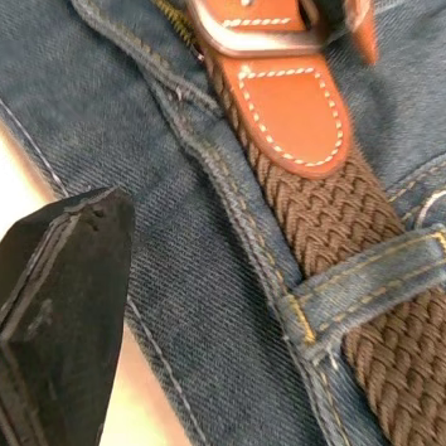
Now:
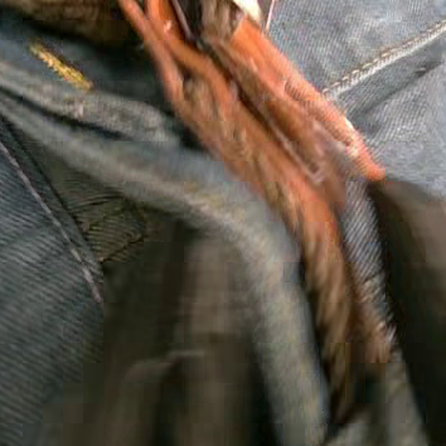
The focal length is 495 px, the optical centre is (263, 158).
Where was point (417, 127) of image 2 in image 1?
out of view
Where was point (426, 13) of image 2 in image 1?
out of view
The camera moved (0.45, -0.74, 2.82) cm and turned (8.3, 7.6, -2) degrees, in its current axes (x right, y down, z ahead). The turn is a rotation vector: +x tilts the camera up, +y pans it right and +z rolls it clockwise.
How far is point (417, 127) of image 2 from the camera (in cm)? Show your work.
In image 1: out of view, so can't triangulate
Estimated depth ≈ 13.8 cm
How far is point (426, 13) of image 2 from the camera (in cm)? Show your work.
In image 1: out of view, so can't triangulate
Estimated depth ≈ 16.6 cm
